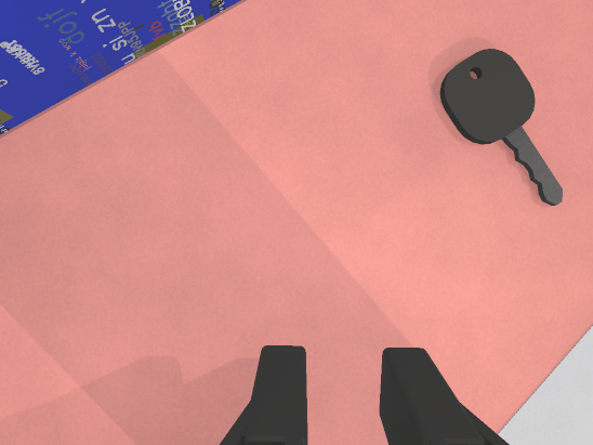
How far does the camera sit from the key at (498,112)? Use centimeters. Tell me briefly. The key at (498,112) has a depth from the camera of 13.4 cm.
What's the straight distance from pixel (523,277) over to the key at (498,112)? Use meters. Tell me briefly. The distance separating pixel (523,277) and the key at (498,112) is roughly 0.052 m.
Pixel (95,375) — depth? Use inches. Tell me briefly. Pixel (95,375) lies at roughly 4.8 in from the camera.
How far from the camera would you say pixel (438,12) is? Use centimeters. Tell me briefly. The distance from the camera to pixel (438,12) is 13.9 cm.
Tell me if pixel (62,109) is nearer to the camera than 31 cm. Yes.
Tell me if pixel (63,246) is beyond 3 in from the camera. Yes.
